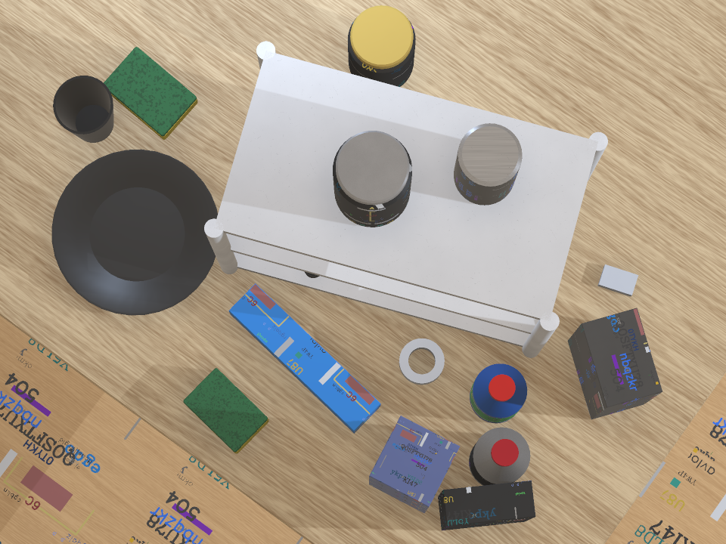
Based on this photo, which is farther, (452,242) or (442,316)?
(442,316)

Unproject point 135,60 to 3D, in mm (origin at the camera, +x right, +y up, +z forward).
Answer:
(-273, 255, 2717)

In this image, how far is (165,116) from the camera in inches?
106.60

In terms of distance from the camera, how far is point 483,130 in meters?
2.32

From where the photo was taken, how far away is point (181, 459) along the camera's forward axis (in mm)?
3277

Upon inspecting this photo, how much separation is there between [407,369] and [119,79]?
48.9cm

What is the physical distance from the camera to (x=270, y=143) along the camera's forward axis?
244.4 centimetres

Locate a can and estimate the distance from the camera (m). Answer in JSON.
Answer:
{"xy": [487, 164], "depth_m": 2.316}

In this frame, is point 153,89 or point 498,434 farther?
point 153,89

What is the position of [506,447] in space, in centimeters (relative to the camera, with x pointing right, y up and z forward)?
(15.8, -19.4, 249.4)

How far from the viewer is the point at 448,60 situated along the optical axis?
2.75m

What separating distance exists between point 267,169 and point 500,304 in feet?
0.95

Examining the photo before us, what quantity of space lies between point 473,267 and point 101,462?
102.6 centimetres

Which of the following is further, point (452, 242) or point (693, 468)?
point (693, 468)

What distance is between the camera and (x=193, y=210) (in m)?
2.71

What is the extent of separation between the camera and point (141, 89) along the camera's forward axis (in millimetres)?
2712

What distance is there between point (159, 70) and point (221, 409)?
1.365ft

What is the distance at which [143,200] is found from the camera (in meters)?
2.72

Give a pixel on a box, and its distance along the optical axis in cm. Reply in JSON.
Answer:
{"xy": [614, 363], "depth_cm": 251.6}
